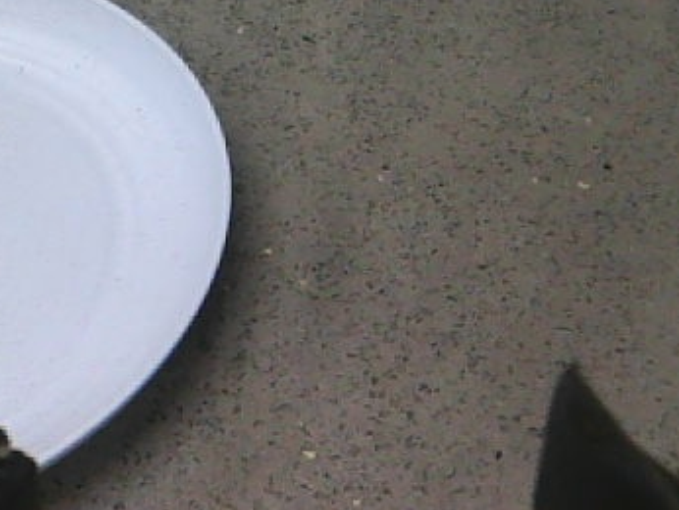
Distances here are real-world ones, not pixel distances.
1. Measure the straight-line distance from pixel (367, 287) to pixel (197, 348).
60 millimeters
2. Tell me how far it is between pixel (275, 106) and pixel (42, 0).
94 millimeters
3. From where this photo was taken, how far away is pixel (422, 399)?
293 millimeters
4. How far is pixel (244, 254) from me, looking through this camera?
320 millimeters
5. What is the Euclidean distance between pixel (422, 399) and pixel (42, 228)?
134 millimeters
